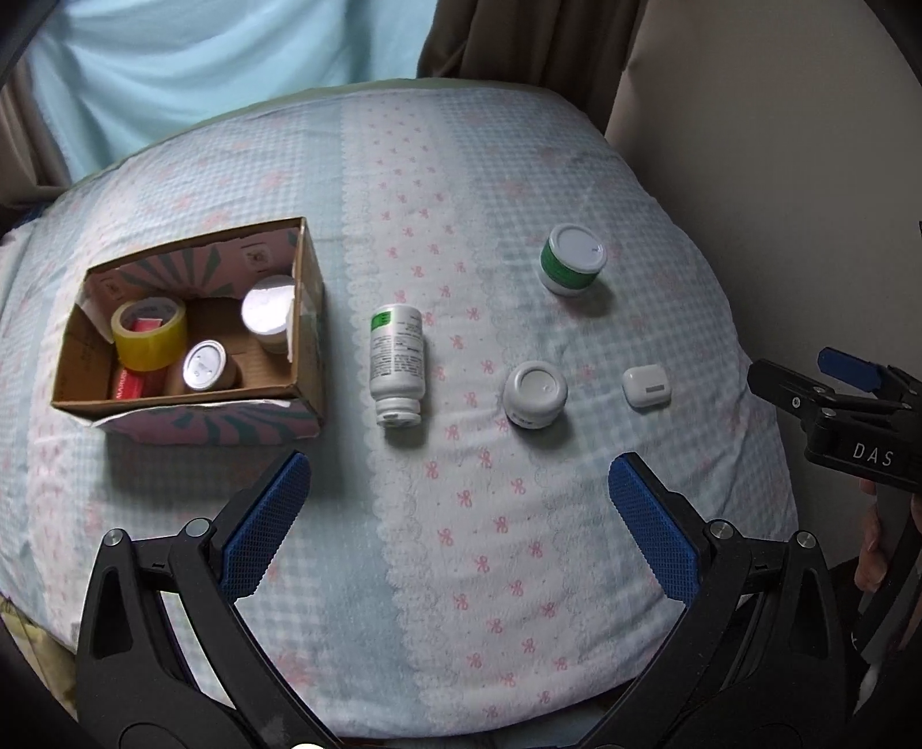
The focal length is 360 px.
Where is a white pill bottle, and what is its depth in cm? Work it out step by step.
Position in the image: (398, 358)
Edge pixels: (397, 303), (397, 427)
Apparent size = 427 - 303 = 124 px
Real size ≈ 11.0 cm
Distance = focal length × real size / apparent size = 360 × 11.0 / 124 = 31.9 cm
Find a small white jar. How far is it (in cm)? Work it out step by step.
Position in the image: (535, 395)
Edge pixels: (522, 429), (546, 362)
Apparent size = √((546 - 522)² + (429 - 362)²) = 71 px
Real size ≈ 6.3 cm
Distance = focal length × real size / apparent size = 360 × 6.3 / 71 = 31.9 cm
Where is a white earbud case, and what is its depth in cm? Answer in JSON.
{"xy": [647, 388], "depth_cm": 33.3}
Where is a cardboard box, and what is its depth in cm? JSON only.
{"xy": [300, 323], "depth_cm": 24.7}
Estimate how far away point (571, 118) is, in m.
0.595
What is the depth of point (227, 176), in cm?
43.5
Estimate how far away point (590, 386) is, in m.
0.348
